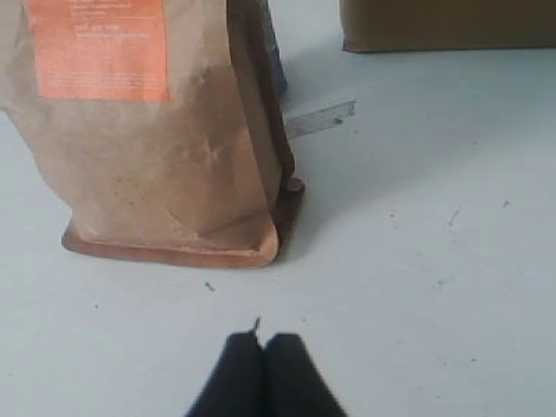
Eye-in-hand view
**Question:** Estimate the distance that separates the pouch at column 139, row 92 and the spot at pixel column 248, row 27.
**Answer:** around 5.1cm

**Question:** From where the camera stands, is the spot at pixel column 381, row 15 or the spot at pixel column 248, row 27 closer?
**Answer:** the spot at pixel column 248, row 27

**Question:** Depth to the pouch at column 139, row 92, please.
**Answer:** around 27.6cm

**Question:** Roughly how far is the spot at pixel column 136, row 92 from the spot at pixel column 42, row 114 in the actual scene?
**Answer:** around 5.2cm

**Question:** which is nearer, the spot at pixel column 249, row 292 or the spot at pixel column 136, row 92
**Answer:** the spot at pixel column 136, row 92

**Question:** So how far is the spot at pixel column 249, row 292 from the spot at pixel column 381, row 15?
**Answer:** around 19.4cm

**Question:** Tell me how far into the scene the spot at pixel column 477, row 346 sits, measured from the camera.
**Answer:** around 27.8cm

